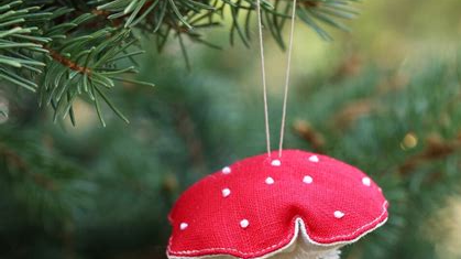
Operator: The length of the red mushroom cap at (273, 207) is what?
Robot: 2.8 inches
